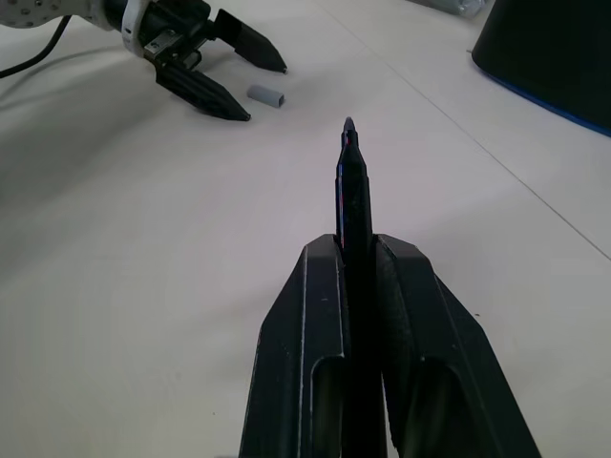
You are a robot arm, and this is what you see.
Along the camera's viewing axis, the black marker at (352,186) is 95mm out.
In camera coordinates, the surface at (38,66) has a depth of 336mm.
The direct distance between the black marker at (352,186) and the surface at (27,66) works out to 378mm.
